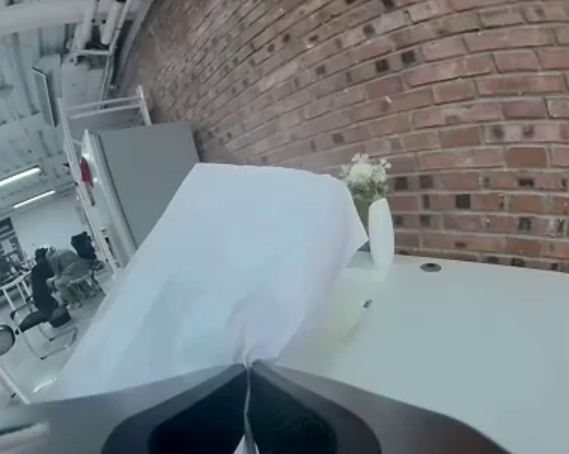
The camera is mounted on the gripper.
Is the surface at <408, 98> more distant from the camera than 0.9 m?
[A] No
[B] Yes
[A] No
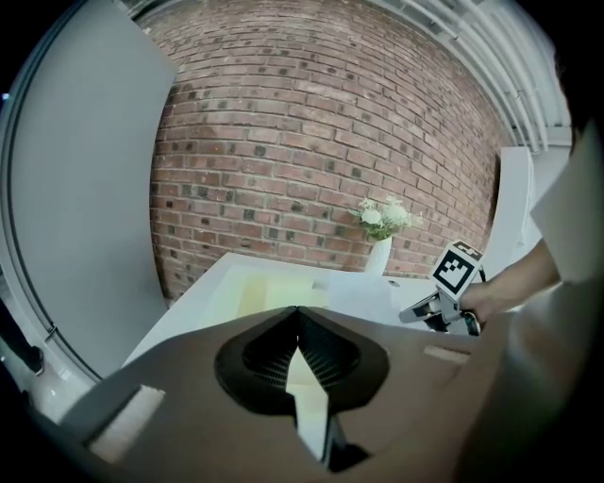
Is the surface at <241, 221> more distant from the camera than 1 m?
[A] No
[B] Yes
[A] No
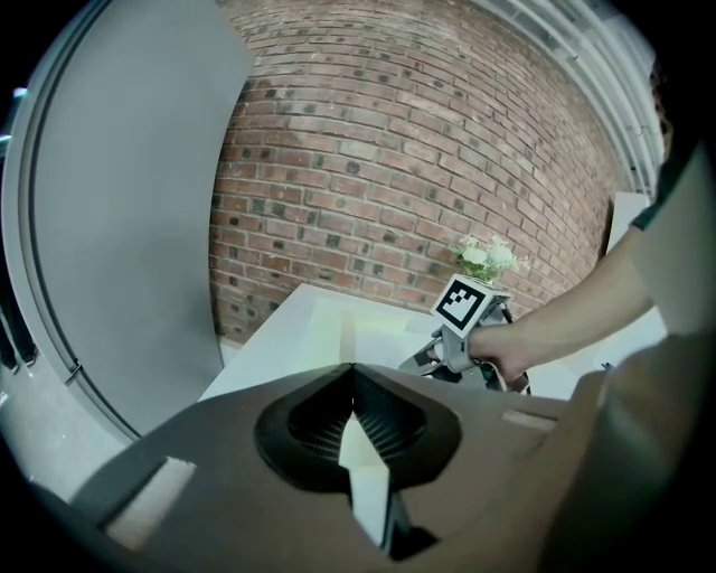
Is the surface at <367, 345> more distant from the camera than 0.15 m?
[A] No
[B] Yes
[B] Yes
